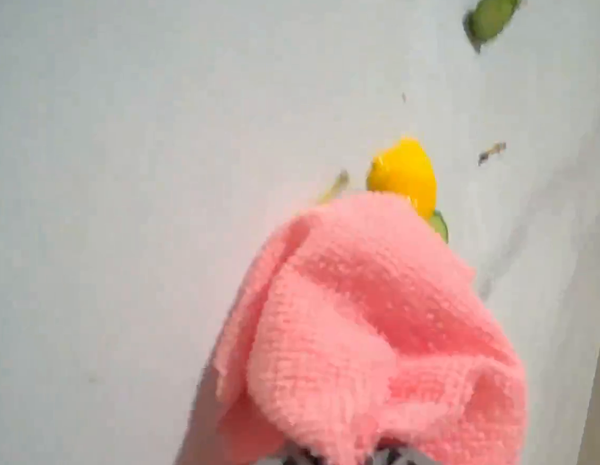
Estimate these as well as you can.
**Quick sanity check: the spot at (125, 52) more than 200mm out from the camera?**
no

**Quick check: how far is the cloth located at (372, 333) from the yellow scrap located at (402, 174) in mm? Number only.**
58

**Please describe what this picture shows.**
A gripper holds a crumpled pink cloth over a pale surface on which a bright yellow piece, some green pieces and a few small scraps are scattered.

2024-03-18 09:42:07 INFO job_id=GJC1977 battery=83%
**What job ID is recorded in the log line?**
GJC1977

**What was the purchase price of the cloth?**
The photo cannot show its price.

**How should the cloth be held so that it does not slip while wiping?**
Grip a bunched fold firmly.

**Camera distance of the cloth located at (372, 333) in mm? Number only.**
121

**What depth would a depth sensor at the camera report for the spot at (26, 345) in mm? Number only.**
84

